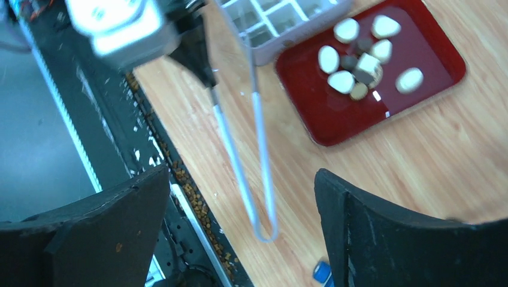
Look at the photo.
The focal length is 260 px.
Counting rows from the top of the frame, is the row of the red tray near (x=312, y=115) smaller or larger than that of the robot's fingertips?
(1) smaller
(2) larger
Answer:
1
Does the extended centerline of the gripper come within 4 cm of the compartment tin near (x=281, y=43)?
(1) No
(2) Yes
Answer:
1
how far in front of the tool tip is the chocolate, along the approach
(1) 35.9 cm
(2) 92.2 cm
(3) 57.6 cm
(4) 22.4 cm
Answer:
4
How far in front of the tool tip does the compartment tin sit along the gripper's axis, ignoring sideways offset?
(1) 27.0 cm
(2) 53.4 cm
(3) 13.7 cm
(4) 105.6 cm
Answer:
1
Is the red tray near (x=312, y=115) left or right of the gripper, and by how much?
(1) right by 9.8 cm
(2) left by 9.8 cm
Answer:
1
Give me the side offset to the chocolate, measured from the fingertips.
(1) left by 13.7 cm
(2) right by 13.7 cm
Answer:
2
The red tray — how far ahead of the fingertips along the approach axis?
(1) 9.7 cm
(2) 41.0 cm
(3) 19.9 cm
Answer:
3
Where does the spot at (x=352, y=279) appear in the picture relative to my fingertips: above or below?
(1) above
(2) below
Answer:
2
